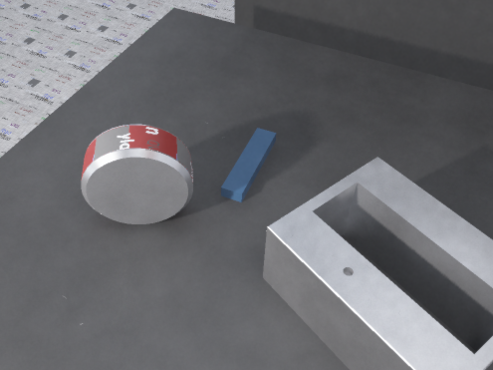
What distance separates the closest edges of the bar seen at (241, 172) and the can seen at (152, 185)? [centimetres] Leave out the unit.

3.0

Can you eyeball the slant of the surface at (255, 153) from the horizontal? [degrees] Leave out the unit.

0

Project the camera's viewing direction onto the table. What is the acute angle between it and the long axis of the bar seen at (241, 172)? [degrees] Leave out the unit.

21

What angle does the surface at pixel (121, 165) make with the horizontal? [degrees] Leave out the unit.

90

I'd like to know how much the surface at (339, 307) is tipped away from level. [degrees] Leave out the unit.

90

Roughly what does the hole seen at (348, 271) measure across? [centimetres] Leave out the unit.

0.6

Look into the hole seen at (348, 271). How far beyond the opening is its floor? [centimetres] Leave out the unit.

0.5

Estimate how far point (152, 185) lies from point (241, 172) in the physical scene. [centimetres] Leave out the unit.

9.4

